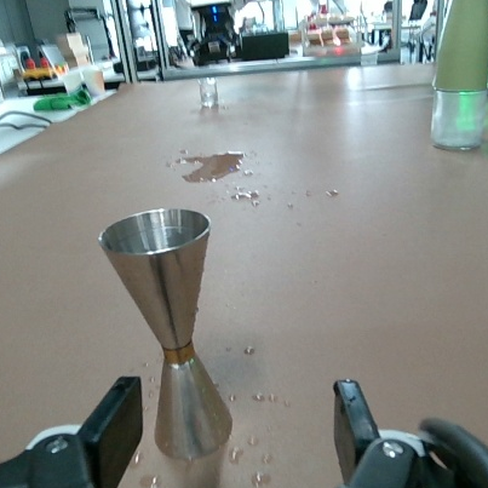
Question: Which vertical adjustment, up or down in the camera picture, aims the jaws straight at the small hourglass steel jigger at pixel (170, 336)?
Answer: Up from the camera's view.

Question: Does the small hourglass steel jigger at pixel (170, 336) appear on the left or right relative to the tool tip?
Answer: Confirmed: left.

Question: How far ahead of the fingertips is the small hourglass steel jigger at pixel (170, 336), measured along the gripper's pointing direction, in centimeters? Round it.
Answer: 5 cm more.

